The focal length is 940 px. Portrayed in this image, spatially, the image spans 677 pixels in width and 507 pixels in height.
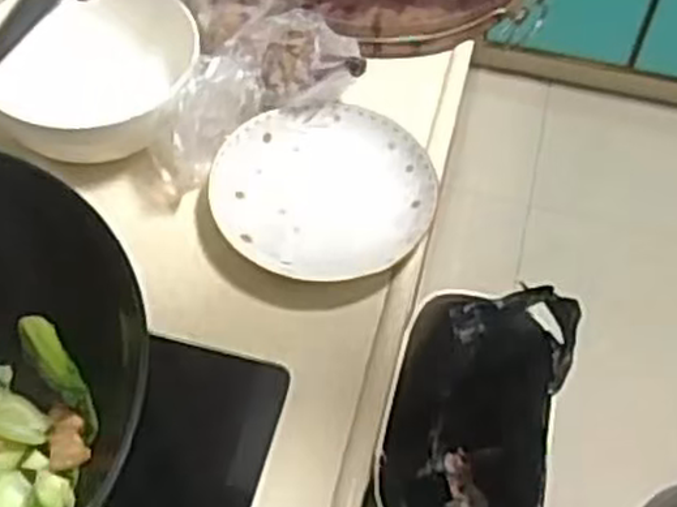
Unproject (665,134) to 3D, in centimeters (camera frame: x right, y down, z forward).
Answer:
(73.9, -26.9, 211.0)

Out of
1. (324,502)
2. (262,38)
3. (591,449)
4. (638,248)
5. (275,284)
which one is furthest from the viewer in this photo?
(638,248)

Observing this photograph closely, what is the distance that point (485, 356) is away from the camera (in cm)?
96.8

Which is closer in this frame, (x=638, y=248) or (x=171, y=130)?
(x=171, y=130)

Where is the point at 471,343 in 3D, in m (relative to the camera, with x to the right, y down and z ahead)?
(0.136, 0.090, 0.964)

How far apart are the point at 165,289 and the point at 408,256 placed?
211mm

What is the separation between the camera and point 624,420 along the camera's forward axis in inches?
67.40

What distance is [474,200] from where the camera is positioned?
1.99m

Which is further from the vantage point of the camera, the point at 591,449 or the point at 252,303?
the point at 591,449

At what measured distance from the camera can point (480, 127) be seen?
6.856 feet

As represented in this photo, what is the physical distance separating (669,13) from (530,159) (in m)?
0.42

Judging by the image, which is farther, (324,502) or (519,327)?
(519,327)

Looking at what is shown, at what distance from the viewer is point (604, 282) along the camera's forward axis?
1845 mm

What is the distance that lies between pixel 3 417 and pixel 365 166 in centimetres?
40.5

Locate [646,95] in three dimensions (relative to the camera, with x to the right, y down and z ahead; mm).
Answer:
(711, -365, 2152)

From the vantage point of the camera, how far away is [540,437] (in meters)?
0.94

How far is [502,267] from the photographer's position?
1.89m

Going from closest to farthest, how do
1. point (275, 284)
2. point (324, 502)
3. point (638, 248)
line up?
point (324, 502) → point (275, 284) → point (638, 248)

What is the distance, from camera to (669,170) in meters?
2.04

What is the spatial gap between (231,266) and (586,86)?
156.1 centimetres

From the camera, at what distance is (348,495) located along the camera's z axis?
2.348 ft

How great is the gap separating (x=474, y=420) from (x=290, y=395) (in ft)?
0.99

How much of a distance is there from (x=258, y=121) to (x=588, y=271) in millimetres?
1155
